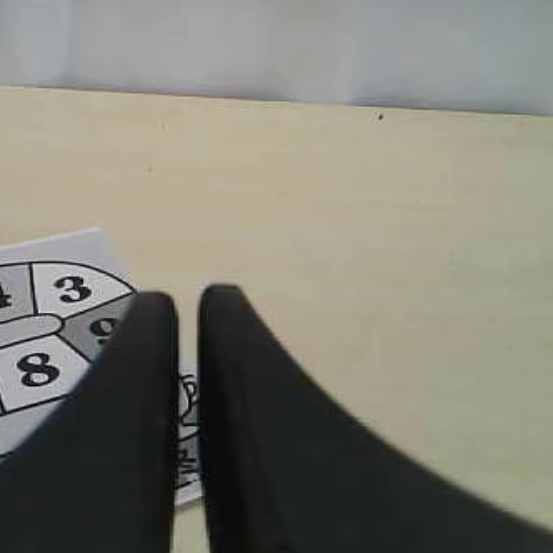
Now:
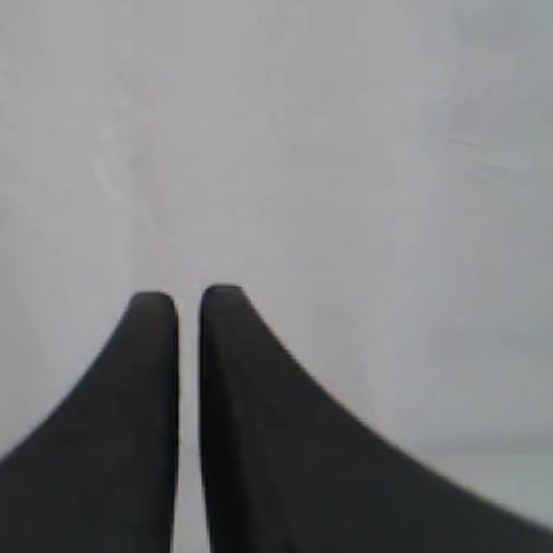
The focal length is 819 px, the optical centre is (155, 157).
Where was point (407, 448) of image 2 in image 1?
out of view
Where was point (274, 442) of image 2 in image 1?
on the gripper
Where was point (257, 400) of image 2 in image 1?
on the gripper
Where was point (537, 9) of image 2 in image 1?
out of view
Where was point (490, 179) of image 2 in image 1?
out of view
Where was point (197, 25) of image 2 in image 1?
out of view
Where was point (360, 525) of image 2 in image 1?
on the gripper
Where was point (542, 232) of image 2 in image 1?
out of view
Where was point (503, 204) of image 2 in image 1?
out of view
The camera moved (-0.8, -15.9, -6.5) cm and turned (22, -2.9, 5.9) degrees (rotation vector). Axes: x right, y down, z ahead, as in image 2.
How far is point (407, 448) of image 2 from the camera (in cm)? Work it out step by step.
Same point in image 1: out of view, so can't triangulate
Depth ≈ 73.8 cm
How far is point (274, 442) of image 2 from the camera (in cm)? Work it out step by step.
Same point in image 1: it moves with the camera, so can't triangulate
Depth ≈ 7.4 cm
